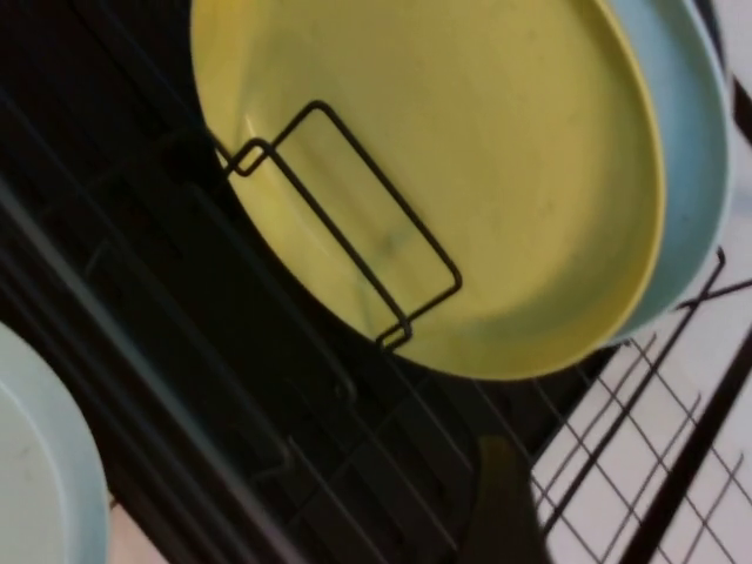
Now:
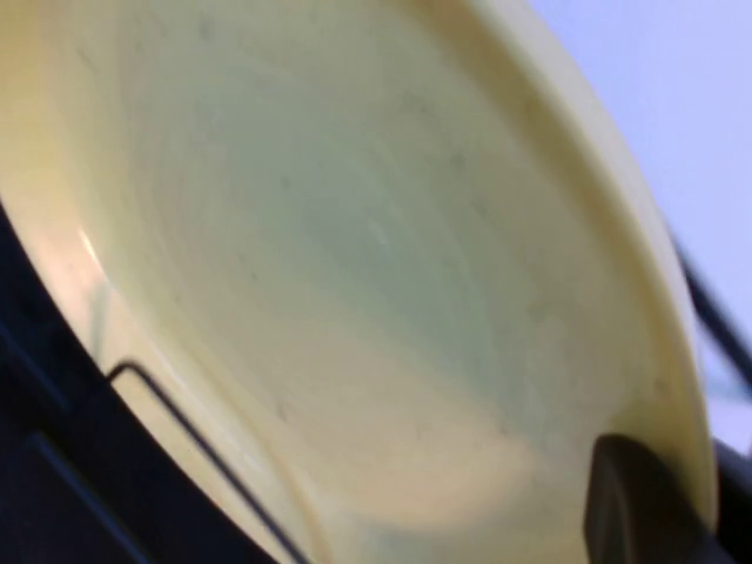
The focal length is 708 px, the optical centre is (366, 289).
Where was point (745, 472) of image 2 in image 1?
on the gripper
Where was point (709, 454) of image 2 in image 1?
on the gripper
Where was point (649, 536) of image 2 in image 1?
on the gripper
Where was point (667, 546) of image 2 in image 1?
on the gripper
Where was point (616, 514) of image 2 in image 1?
on the gripper
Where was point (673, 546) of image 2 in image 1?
on the gripper
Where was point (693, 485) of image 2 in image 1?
on the gripper
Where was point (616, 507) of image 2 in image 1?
on the gripper
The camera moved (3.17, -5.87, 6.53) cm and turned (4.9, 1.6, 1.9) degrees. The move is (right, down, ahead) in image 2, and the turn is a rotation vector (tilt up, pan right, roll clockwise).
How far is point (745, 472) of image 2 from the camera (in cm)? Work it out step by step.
In image 1: it moves with the camera, so can't triangulate
Depth: about 9.9 cm
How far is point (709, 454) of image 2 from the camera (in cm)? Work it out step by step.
In image 1: it moves with the camera, so can't triangulate
Depth: about 10.2 cm
